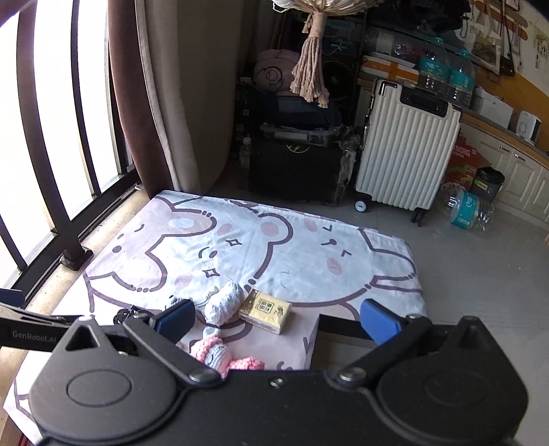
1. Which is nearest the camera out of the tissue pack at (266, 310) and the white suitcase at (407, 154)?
The tissue pack.
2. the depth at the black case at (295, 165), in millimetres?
Roughly 918 mm.
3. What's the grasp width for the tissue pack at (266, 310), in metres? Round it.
Roughly 0.08 m.
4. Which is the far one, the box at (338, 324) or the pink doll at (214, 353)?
The box.
